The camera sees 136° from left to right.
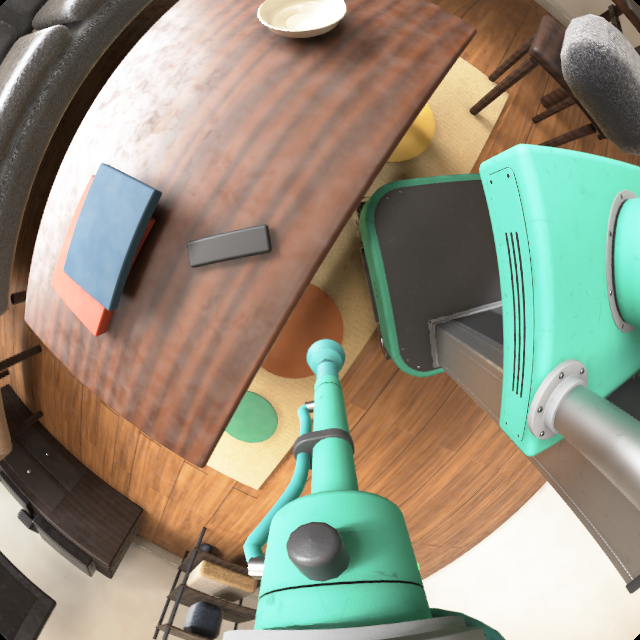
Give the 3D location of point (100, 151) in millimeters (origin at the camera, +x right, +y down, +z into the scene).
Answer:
(-454, -349, 348)

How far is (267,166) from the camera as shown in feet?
1.221

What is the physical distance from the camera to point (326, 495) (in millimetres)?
64

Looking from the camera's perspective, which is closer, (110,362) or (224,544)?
(110,362)

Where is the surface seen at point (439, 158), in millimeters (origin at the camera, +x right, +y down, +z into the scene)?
(434, -586, 793)

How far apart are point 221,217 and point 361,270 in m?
0.584

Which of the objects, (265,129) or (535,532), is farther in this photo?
(535,532)

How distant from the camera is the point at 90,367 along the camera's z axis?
45.6 centimetres

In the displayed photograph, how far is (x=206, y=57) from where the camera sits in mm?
310

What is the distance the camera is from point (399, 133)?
14.05 inches

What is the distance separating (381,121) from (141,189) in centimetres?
39.8

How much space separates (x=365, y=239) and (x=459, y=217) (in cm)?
26.5

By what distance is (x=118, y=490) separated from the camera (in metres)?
1.229

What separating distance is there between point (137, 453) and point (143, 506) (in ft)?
1.919

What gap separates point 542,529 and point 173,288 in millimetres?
2390

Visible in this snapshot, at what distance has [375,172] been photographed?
0.375 m

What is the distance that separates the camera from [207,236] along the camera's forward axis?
39.7 centimetres

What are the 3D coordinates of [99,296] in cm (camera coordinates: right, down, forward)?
(-38.3, -4.1, 35.9)

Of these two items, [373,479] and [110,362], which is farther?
[373,479]

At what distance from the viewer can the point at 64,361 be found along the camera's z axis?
0.456 metres

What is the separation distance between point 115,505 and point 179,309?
181.2 cm
